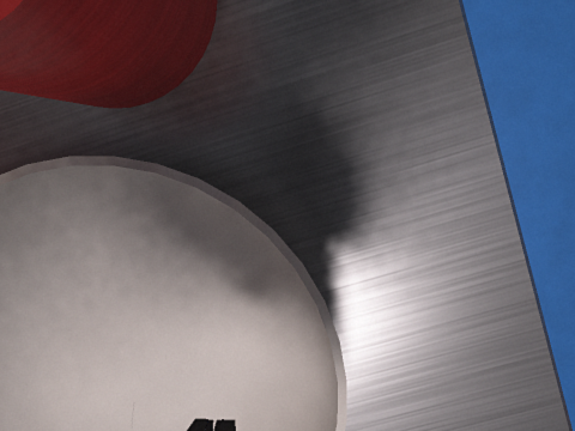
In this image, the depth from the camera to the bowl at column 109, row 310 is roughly 20.9 cm.
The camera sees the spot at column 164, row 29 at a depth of 14.7 cm.
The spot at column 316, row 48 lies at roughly 19.6 cm from the camera.
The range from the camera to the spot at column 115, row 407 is 21.5 cm.
